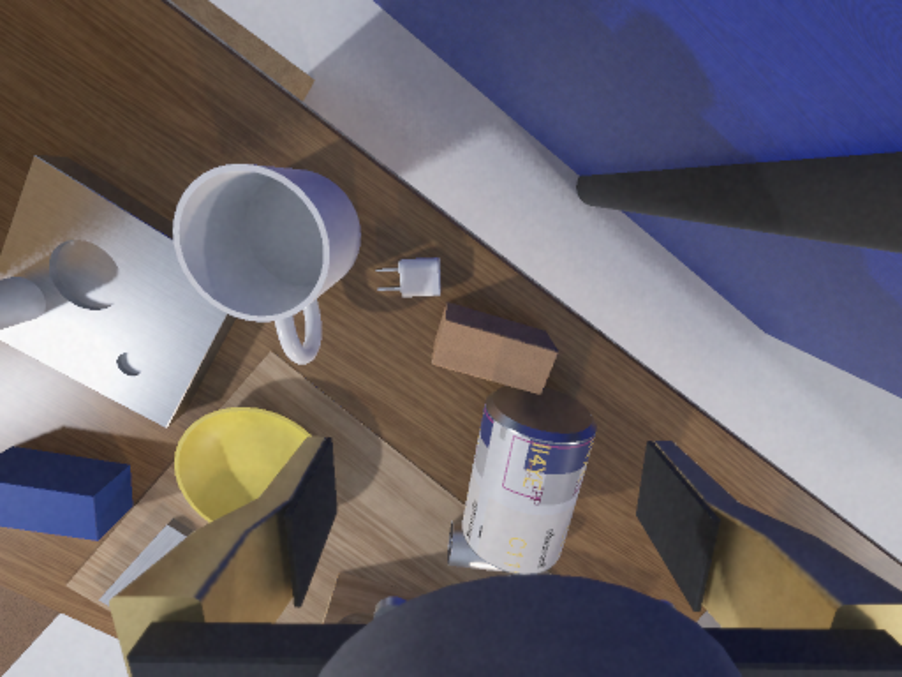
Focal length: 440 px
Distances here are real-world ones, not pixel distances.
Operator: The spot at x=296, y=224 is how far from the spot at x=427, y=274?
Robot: 9 centimetres.
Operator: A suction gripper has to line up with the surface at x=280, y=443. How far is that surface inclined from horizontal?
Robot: 1°.
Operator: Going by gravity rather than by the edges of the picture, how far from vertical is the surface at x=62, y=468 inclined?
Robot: 0°.
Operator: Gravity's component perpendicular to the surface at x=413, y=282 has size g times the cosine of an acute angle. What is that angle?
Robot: 1°.
